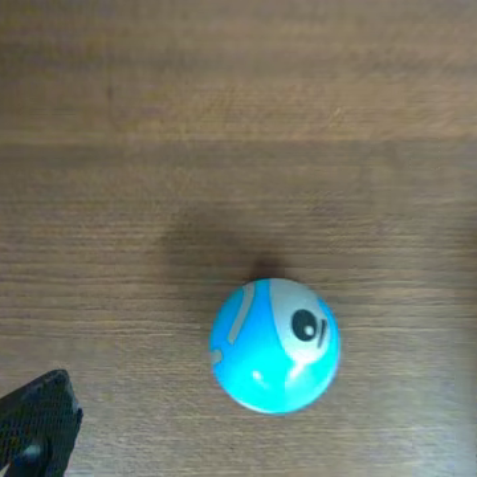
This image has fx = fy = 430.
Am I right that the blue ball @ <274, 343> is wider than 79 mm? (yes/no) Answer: no
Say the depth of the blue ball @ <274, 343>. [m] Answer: 0.178 m
